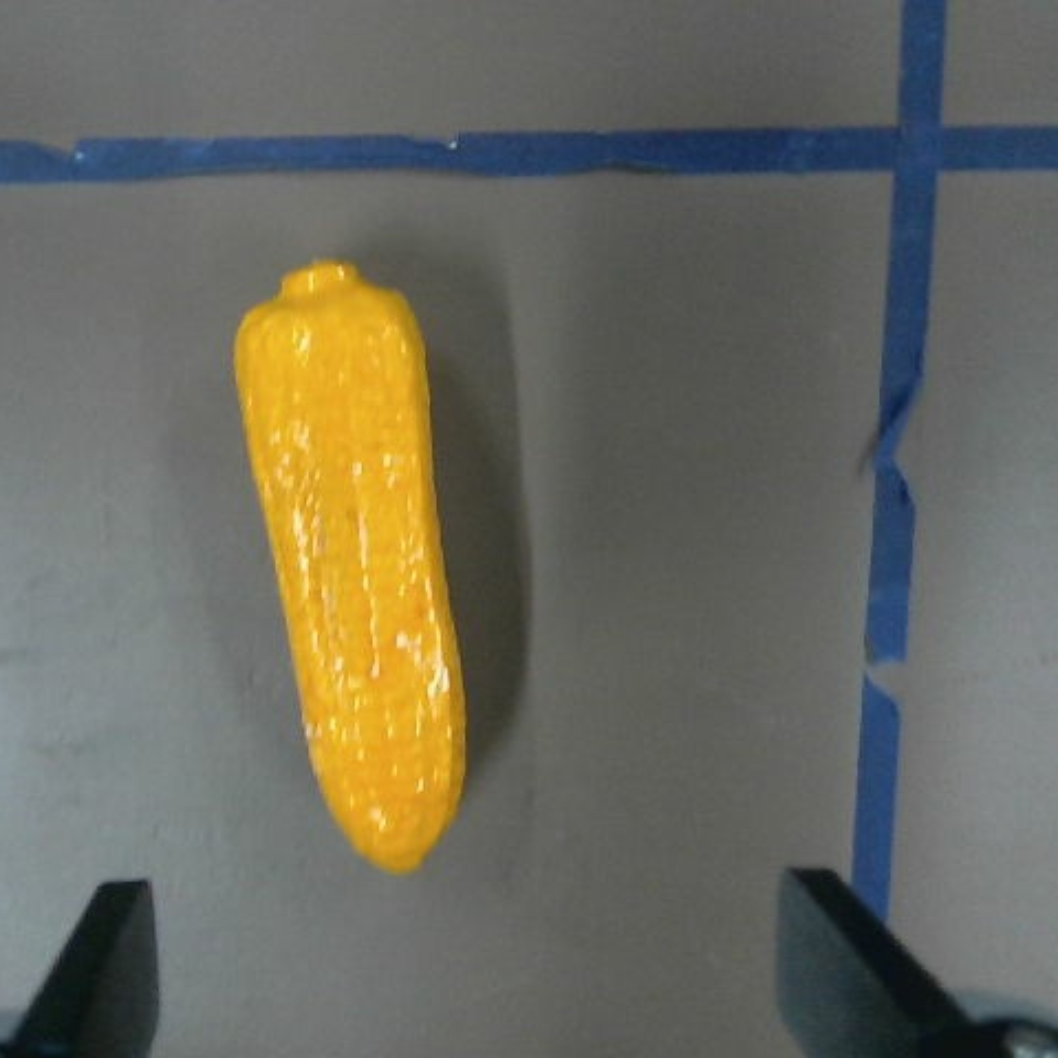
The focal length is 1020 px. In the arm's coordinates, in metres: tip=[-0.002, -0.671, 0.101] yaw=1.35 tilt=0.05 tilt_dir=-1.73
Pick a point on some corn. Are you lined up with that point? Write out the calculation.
Corn: pixel (331, 375)
Going straight down, the gripper lands at: (453, 765)
Error right in the picture ≈ -0.024 m
Error up in the picture ≈ 0.086 m
Picture right, in the arm's axes = (cos(yaw), sin(yaw)) = (cos(1.35), sin(1.35)) = (0.219, 0.976)
Picture up, in the arm's axes = (-sin(yaw), cos(yaw)) = (-0.976, 0.219)
Move = error right × picture right + error up × picture up = -0.024 × (0.219, 0.976) + 0.086 × (-0.976, 0.219) = (-0.089, -0.005) m
Target = tip + move = (-0.002, -0.671) + (-0.089, -0.005) = (-0.091, -0.676) m
Distance to move = √((-0.089)² + (-0.005)²) = 0.089 m
Lined up (within 0.02 m)? 0.089 ≥ 0.02, so no
